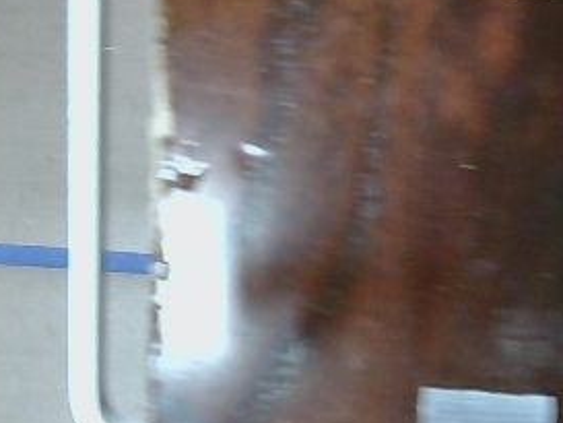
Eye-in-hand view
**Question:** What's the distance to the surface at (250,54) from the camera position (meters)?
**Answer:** Close to 0.229 m.

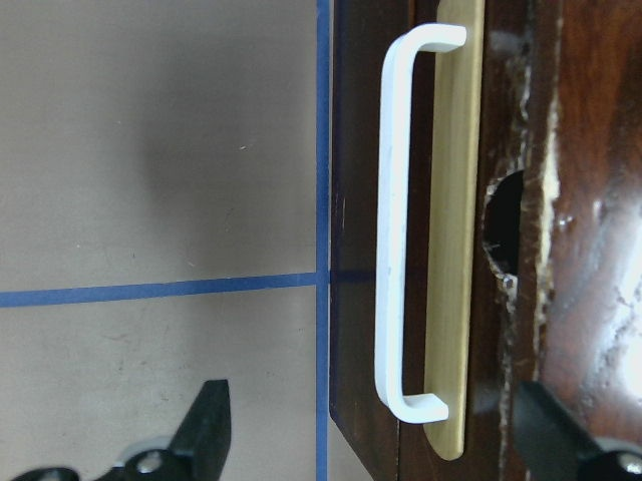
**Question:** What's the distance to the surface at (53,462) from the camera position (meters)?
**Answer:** Close to 0.324 m.

